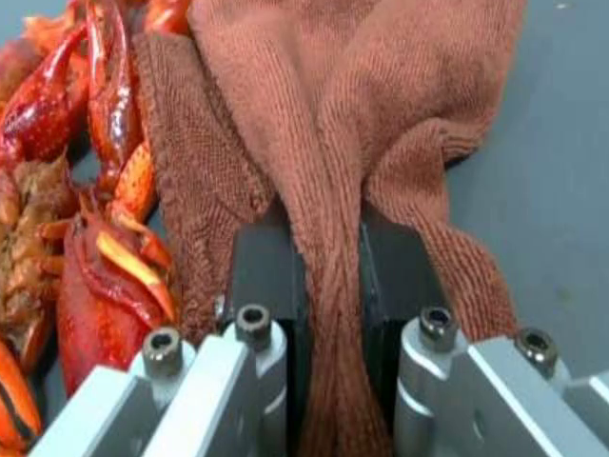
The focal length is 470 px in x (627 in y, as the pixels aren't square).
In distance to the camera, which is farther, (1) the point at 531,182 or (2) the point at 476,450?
(1) the point at 531,182

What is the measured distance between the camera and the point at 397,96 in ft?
0.435

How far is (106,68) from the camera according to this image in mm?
169

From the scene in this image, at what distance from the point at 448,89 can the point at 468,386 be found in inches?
3.33

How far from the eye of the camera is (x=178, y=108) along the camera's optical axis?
0.143m

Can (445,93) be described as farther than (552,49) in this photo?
No

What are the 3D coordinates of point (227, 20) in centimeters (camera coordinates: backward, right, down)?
(-15.4, -2.6, -5.3)

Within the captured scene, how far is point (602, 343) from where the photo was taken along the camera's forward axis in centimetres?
12.1

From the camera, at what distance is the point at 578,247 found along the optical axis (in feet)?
0.455

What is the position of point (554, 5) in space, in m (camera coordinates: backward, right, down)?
(-0.202, 0.108, -0.073)

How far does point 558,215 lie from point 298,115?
8.6cm

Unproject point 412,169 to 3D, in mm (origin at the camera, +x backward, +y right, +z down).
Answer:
(-132, 30, -13)

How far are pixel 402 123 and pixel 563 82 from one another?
8.6 cm

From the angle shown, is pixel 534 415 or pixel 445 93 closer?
pixel 534 415

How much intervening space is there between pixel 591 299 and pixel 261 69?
103 mm

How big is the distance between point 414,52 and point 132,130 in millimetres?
95

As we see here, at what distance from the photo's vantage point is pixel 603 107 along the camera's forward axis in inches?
6.67

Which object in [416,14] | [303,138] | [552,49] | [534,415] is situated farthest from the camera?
[552,49]

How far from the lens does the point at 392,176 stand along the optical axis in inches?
5.13

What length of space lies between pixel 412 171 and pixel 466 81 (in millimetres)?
35

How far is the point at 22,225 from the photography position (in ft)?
0.455

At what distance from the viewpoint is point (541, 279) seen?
0.133 meters

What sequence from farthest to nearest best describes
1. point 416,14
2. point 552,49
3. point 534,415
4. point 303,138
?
point 552,49 → point 416,14 → point 303,138 → point 534,415
